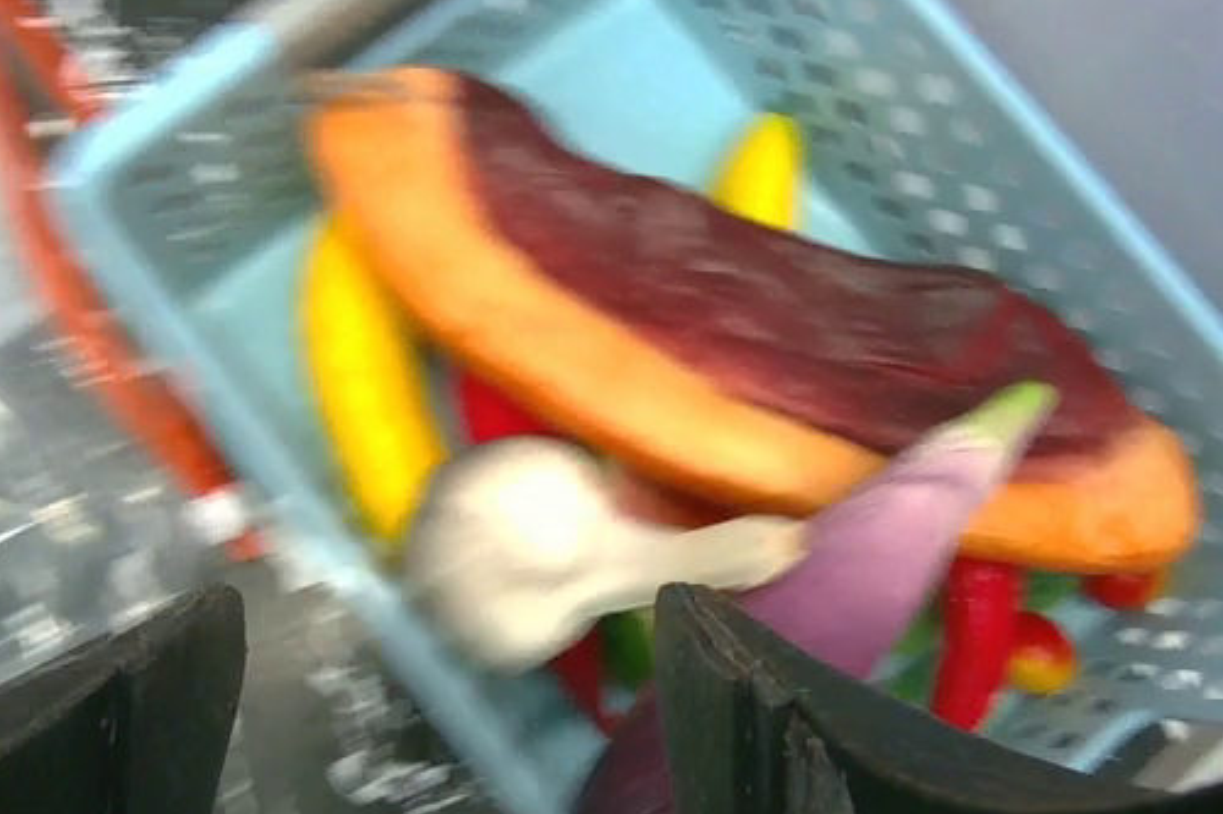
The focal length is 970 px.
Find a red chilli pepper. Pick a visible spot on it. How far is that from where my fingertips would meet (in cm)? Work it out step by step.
Where the fingertips would meet: at (448, 601), depth ~ 14.9 cm
Red chilli pepper: at (984, 592), depth ~ 26.6 cm
Forward = object depth - fingertip depth = 26.6 - 14.9 = 11.7 cm
Right of the fingertips ~ 14.3 cm
Down from the fingertips ~ 1.1 cm
Distance = sqrt(forward**2 + right**2 + down**2) = sqrt(11.7**2 + 14.3**2 + 1.1**2) = 18.5 cm
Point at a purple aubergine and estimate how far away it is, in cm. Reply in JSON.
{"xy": [881, 546], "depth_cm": 21.2}
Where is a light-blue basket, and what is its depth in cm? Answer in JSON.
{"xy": [649, 20], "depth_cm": 32.6}
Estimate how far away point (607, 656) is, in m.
0.27
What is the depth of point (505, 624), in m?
0.24
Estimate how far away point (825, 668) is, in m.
0.10
